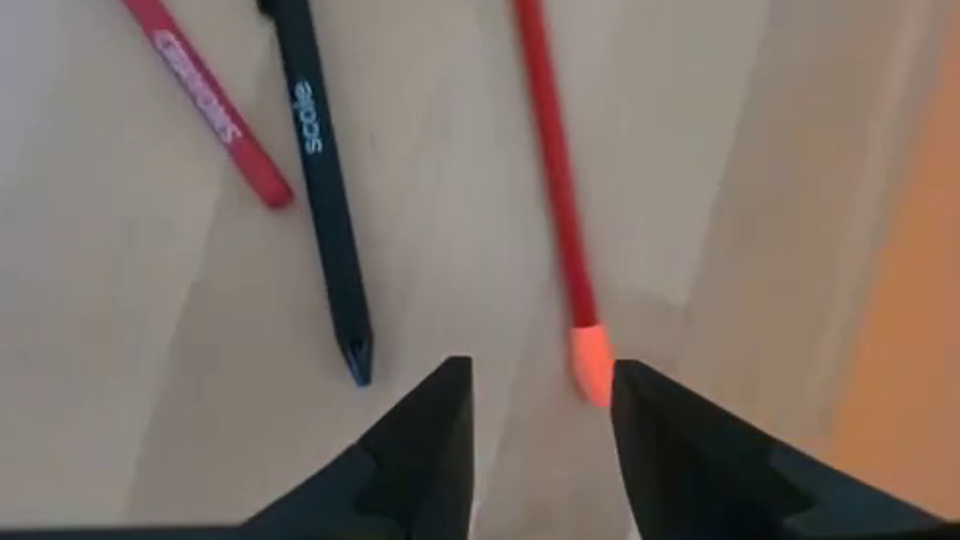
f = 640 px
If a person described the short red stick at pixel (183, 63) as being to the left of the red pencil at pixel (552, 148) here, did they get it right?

Yes.

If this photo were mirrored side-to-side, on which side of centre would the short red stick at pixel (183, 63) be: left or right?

Right.

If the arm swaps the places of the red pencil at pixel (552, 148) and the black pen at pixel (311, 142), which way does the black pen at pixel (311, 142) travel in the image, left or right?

Right.

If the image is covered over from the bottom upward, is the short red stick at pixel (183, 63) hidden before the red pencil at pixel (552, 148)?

No.

